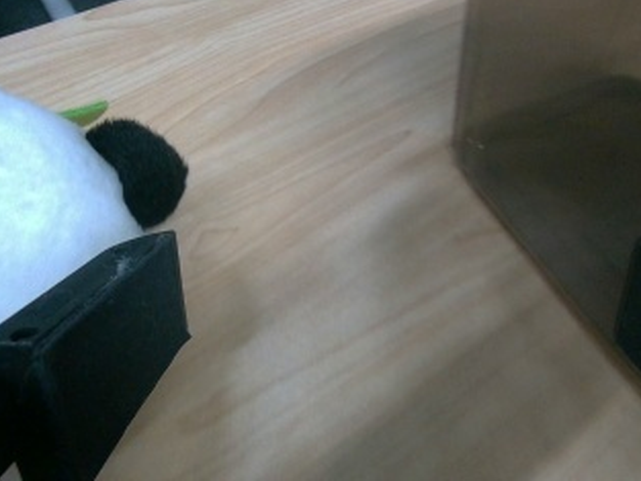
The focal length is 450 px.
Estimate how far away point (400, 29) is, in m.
0.253
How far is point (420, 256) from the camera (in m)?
0.172
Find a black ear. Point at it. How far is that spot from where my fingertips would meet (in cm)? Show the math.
Where the fingertips would meet: at (396, 265), depth ≈ 11.4 cm
Black ear: at (138, 168), depth ≈ 11.5 cm
Forward = object depth − fingertip depth = 11.5 − 11.4 = 0.1 cm
Right of the fingertips ≈ -6.7 cm
Down from the fingertips ≈ -2.5 cm
Straight-line distance = √(forward² + right² + down²) = √(0.1² + (-6.7)² + (-2.5)²) = 7.2 cm
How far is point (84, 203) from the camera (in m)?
0.100
